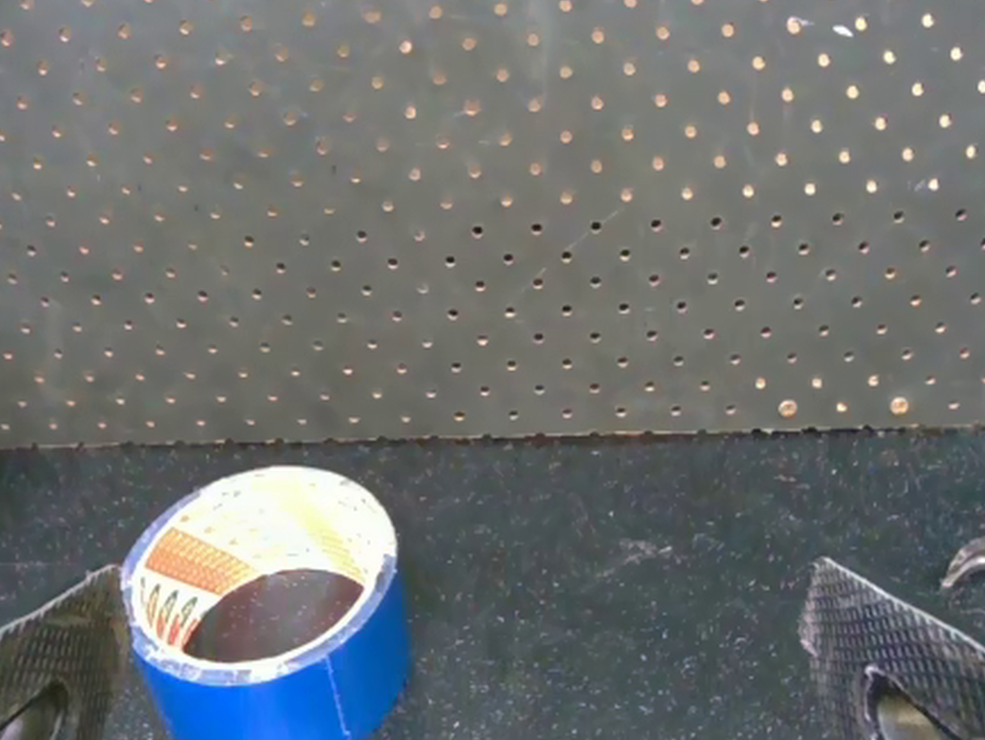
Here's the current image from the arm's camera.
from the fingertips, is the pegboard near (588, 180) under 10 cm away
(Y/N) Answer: N
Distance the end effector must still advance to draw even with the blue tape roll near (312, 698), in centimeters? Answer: Looks like 6.9 cm.
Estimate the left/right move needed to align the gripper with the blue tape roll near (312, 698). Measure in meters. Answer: Roughly 0.047 m to the left.
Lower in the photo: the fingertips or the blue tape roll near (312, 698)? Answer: The blue tape roll near (312, 698) is lower in the photo.
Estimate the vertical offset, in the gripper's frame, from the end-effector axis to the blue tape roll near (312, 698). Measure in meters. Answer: Shift 0.122 m down.
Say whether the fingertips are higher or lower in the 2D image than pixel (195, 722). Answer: In the 2D image, the fingertips appear higher than pixel (195, 722).
